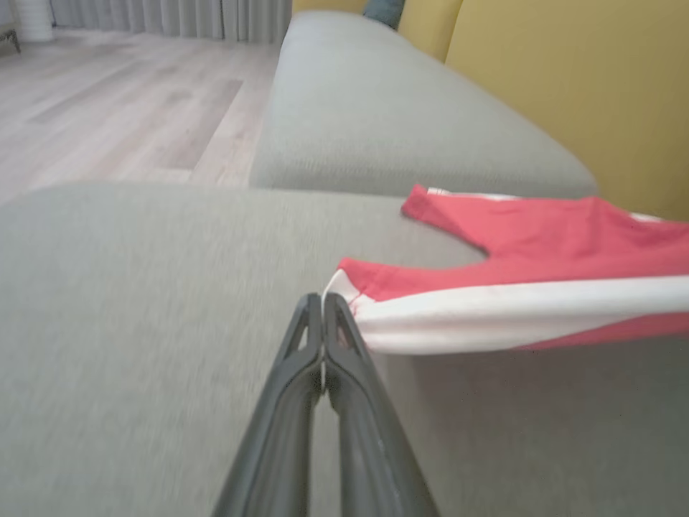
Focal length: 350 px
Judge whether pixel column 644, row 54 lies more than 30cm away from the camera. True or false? true
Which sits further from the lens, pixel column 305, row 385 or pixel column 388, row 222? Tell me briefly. The farther one is pixel column 388, row 222.
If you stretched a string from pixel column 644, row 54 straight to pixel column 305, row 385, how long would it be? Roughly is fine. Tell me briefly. Close to 78cm.
